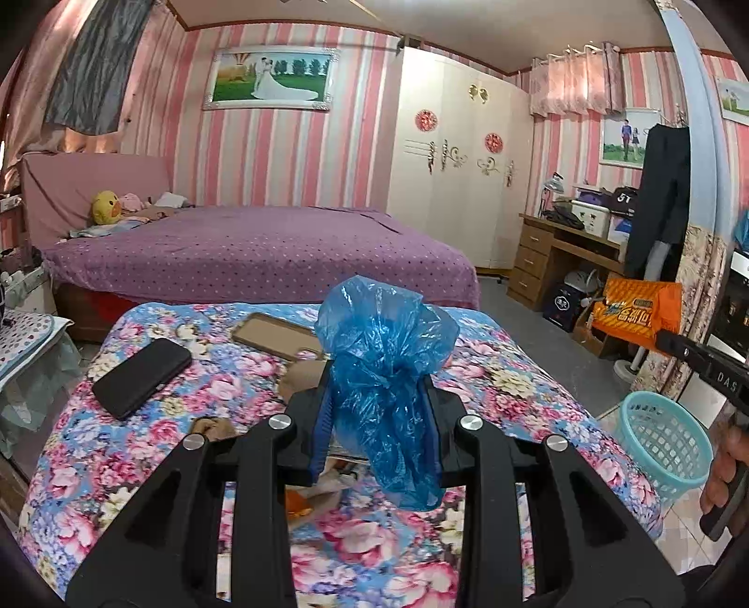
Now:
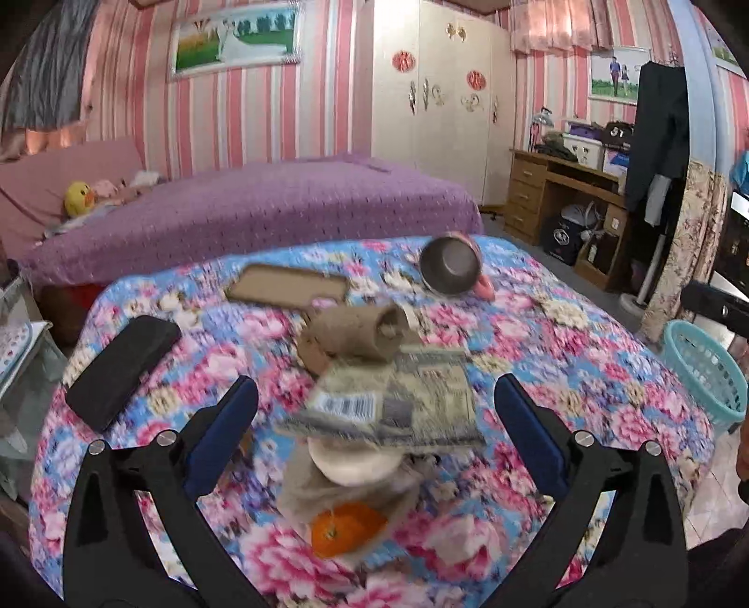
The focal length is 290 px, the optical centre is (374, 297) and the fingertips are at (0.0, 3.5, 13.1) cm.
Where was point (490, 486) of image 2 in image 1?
[395, 506]
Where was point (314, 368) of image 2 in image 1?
[287, 401]
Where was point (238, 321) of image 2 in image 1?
[238, 358]
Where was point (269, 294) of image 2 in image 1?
[266, 342]
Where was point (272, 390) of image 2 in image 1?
[255, 412]
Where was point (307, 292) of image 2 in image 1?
[295, 344]
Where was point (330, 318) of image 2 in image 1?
[303, 369]
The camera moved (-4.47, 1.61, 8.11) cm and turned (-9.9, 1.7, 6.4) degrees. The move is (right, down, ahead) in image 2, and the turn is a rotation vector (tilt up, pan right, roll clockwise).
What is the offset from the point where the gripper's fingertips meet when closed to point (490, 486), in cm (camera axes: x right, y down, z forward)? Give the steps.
Same point in image 1: (395, 506)
Lens distortion: too large to triangulate
Depth by eye ≈ 14.7 cm
Right of the camera ≈ 7.5 cm
Down from the camera ≈ 12.2 cm
From the fingertips = (right, down, depth) − fingertips = (7.5, 12.2, 14.7) − (0.0, 3.5, 13.1) = (7.5, 8.7, 1.6) cm
Between the fingers? no
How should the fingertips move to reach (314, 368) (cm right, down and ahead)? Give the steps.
Same point in image 1: (287, 401)
Lens distortion: too large to triangulate
Depth by eye ≈ 22.8 cm
Right of the camera ≈ -4.9 cm
Down from the camera ≈ 5.8 cm
From the fingertips = (right, down, depth) − fingertips = (-4.9, 5.8, 22.8) − (0.0, 3.5, 13.1) = (-4.9, 2.3, 9.7) cm
Between the fingers? no
